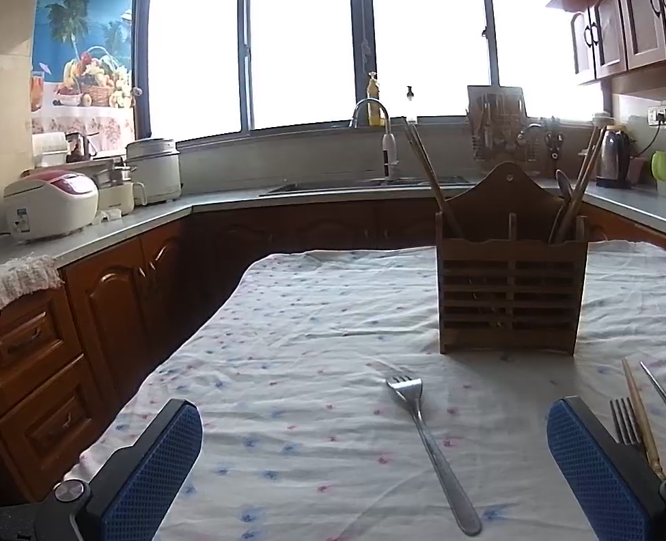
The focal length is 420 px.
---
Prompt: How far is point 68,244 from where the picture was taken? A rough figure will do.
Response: around 1.0 metres

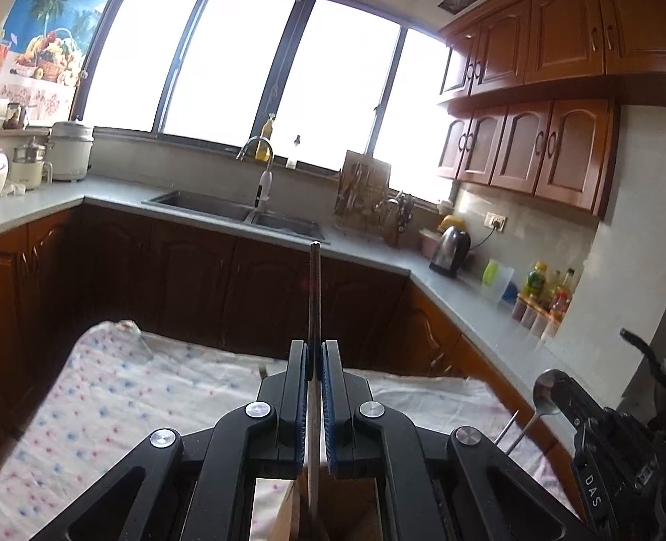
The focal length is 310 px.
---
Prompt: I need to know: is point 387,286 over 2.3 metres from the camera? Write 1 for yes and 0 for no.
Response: 0

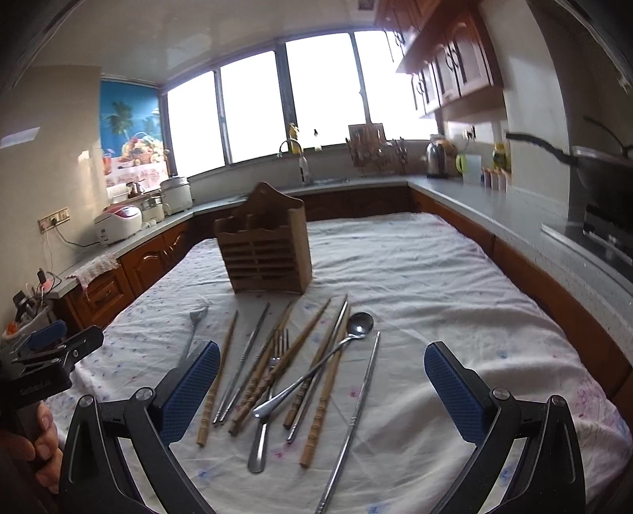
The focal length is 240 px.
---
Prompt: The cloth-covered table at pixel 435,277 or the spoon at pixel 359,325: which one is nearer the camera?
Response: the spoon

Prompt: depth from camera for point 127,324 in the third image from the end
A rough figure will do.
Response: around 1.2 metres

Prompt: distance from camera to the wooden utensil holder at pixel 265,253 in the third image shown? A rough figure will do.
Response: around 0.4 metres

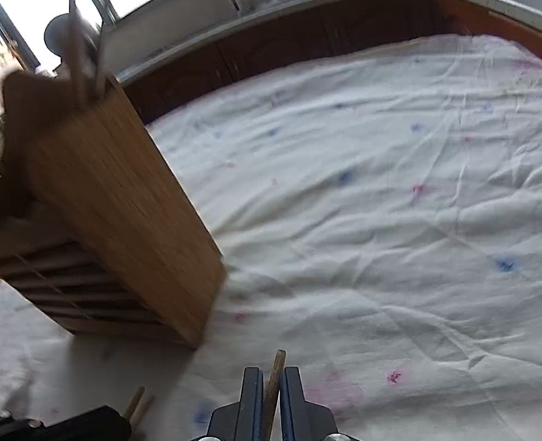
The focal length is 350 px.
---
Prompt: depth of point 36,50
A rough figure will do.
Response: around 1.7 metres

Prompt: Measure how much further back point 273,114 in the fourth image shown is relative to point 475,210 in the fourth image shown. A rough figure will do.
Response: around 0.2 metres

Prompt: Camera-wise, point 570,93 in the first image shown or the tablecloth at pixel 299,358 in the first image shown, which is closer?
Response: the tablecloth at pixel 299,358 in the first image shown

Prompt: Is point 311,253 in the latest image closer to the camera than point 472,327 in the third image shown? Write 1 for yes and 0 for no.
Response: 1

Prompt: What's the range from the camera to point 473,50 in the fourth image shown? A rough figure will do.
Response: around 0.3 metres

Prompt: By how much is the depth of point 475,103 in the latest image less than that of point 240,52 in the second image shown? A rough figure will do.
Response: 1.2 metres

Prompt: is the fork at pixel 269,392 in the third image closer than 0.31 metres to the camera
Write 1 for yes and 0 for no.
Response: 1

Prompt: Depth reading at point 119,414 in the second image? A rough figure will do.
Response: around 0.3 metres

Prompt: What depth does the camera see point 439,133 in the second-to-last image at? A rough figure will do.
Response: around 1.7 metres

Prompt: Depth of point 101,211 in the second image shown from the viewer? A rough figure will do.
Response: around 1.0 metres

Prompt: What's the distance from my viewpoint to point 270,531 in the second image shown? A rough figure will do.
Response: around 0.2 metres

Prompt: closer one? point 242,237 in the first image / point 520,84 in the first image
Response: point 242,237 in the first image

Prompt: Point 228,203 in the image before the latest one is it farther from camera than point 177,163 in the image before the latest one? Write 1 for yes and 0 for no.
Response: 0

